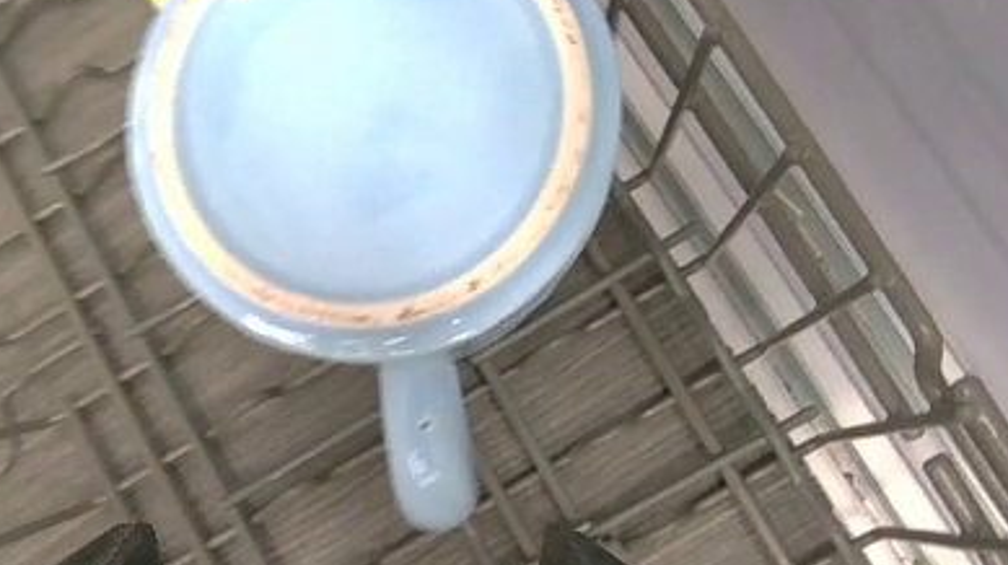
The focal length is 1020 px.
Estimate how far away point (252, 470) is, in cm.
29.8
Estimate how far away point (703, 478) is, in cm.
27.6
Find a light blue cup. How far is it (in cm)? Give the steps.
Position in the image: (374, 110)
Edges: (132, 73), (571, 261)
Size in the image = sqrt((571 - 132)^2 + (261 - 73)^2) = 478 px
Physical size: about 9.8 cm
Distance = focal length * physical size / size in the image = 1020 * 9.8 / 478 = 20.9 cm
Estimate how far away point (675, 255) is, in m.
0.28
